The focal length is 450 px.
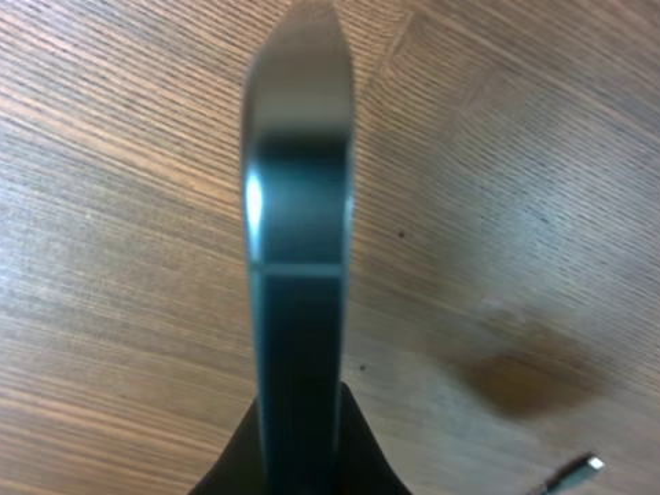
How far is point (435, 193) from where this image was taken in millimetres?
196

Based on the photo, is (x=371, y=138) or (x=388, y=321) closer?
(x=371, y=138)

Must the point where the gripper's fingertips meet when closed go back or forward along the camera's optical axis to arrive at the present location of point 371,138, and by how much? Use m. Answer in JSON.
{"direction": "forward", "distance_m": 0.085}

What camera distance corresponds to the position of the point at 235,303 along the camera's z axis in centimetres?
20.7

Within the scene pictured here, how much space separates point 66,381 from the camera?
216 mm

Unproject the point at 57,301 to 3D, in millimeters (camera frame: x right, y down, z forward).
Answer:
(-123, 25, 194)

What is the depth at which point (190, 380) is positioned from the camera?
8.87 inches

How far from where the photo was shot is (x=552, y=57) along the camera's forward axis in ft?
0.575

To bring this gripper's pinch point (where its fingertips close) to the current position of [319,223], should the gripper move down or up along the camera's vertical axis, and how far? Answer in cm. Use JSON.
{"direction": "up", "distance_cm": 3.6}

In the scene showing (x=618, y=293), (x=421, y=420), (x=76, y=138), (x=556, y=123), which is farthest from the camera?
(x=421, y=420)

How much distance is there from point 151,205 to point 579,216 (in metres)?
0.191

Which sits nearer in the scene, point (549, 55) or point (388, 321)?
point (549, 55)

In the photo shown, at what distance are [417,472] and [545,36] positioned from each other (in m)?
0.253

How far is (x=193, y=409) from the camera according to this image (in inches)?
9.27

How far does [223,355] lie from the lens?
0.221m

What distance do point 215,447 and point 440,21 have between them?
0.241 metres

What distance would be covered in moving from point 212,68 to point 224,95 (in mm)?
10

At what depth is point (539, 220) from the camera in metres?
0.210

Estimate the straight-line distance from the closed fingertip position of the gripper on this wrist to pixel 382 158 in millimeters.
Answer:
117

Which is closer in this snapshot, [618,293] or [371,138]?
[371,138]

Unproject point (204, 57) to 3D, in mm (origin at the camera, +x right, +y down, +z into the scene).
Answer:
(-45, -68, 157)

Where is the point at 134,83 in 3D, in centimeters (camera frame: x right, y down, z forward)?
(-7.1, -6.0, 15.8)

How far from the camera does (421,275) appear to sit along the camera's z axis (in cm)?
21.5

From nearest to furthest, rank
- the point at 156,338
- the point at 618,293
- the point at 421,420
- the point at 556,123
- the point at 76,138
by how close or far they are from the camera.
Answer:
1. the point at 76,138
2. the point at 556,123
3. the point at 156,338
4. the point at 618,293
5. the point at 421,420

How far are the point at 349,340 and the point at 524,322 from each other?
0.092 meters

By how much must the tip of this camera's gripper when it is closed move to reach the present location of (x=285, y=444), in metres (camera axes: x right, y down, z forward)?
(0.000, -0.008, -0.037)

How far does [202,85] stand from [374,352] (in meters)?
0.152
